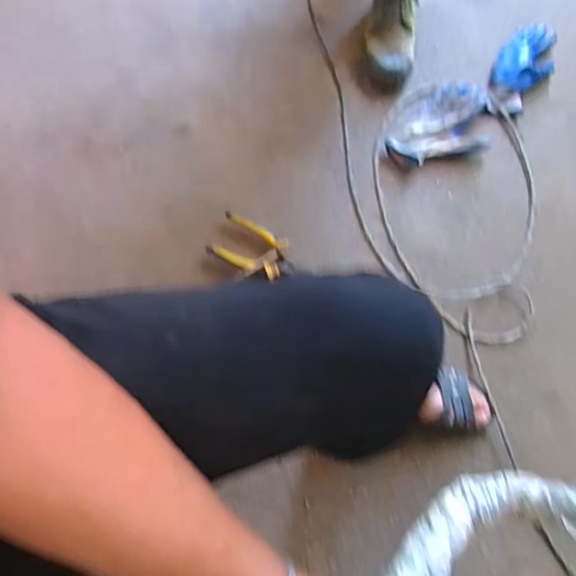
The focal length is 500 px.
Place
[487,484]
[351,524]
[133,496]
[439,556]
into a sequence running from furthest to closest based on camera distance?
[351,524]
[487,484]
[439,556]
[133,496]

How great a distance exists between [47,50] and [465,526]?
1.11 metres

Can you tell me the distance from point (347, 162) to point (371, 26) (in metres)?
0.29

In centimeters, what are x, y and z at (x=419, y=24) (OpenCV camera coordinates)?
(25.7, -51.5, 97.9)

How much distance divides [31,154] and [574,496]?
95.5 cm

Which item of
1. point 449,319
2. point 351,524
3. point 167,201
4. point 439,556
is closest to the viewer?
point 439,556

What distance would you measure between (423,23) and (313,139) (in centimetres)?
34.7

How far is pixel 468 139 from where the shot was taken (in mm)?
888

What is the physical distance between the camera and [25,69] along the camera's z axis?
1.01 m

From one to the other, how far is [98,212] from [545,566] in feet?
2.94

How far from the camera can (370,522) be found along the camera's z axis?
2.294ft

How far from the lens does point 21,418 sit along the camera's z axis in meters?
0.21

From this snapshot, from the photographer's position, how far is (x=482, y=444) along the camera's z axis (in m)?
0.71

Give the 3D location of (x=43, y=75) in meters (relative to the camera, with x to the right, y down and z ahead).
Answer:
(-0.490, -0.424, 1.001)

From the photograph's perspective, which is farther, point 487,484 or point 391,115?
point 391,115

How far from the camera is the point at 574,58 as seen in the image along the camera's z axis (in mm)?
953

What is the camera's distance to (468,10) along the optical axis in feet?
3.40

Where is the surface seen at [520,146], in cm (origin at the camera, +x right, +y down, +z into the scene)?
(43.3, -26.3, 93.2)

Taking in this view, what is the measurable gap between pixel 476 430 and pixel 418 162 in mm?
458

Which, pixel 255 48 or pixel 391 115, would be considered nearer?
pixel 391 115

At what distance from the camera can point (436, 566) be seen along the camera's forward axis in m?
0.43

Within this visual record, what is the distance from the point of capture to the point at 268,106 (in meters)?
0.91

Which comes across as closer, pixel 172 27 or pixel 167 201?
pixel 167 201
